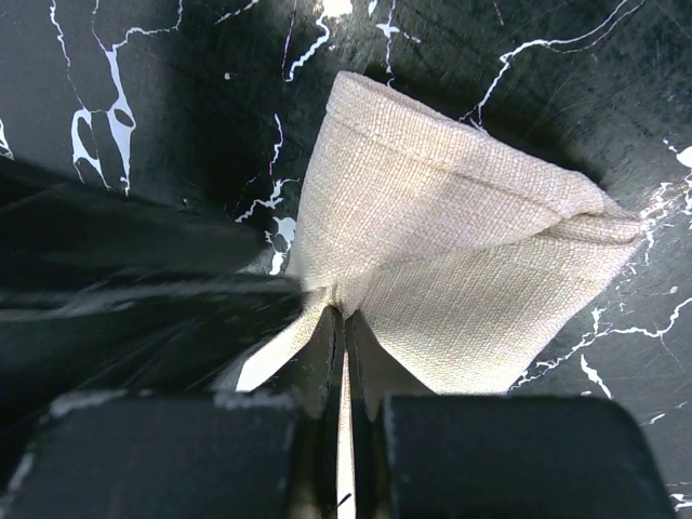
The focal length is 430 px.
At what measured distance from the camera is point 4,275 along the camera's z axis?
0.235 feet

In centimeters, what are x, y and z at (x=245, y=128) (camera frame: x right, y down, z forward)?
(-3.3, -4.2, 13.2)

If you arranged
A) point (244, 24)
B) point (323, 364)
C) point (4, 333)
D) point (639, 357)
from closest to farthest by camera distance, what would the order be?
point (4, 333), point (323, 364), point (244, 24), point (639, 357)

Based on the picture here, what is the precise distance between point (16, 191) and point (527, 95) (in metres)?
0.13

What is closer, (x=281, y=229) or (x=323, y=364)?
(x=323, y=364)

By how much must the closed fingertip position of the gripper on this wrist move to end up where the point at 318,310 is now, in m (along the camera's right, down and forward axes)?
(-0.009, -0.004, -0.010)

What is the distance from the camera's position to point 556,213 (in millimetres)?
103

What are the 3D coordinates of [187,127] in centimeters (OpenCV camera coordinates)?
(-5.3, -4.5, 13.7)

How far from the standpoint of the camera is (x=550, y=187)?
10.0 cm

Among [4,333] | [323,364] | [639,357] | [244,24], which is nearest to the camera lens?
[4,333]

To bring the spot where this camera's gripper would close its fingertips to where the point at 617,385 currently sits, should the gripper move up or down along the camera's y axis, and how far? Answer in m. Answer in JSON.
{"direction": "down", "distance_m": 0.022}

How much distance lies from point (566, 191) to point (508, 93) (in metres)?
0.03

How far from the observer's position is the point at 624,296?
128mm

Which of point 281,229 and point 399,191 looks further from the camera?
point 281,229

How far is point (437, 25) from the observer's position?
0.10 meters

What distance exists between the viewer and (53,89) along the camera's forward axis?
14.3 cm

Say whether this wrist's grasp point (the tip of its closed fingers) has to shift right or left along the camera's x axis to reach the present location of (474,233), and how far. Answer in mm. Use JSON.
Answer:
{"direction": "right", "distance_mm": 34}

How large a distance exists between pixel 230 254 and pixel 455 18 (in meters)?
0.10

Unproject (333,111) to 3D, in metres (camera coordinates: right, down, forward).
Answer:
(-0.004, -0.040, 0.110)

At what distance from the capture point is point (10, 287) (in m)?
0.07

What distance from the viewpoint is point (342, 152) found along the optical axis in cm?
11.2

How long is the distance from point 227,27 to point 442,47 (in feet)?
0.20

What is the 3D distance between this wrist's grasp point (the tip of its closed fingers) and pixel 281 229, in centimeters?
3.8

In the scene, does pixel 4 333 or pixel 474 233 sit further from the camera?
pixel 474 233

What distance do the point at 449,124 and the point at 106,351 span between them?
92mm

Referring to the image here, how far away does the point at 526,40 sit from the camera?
10.1 centimetres

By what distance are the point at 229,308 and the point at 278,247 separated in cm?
5.0
